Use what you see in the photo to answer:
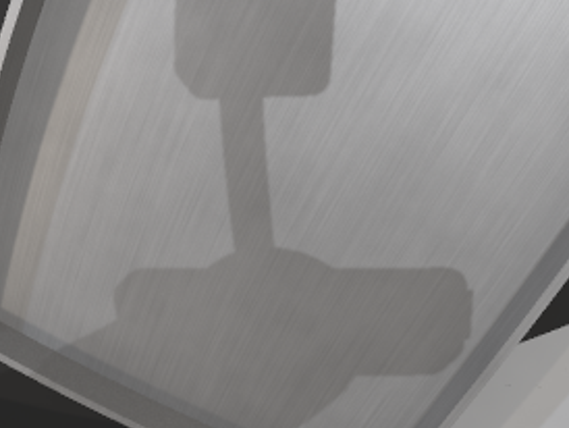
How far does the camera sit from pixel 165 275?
0.894 feet

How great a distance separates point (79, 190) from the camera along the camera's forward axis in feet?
0.862

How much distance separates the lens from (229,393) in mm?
294

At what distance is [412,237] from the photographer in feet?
0.815

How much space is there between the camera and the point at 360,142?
23.6 centimetres

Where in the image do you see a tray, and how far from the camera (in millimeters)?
(324, 94), 231 millimeters

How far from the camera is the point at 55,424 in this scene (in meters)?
0.326

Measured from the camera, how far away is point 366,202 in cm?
24.5

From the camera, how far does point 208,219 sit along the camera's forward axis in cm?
25.9
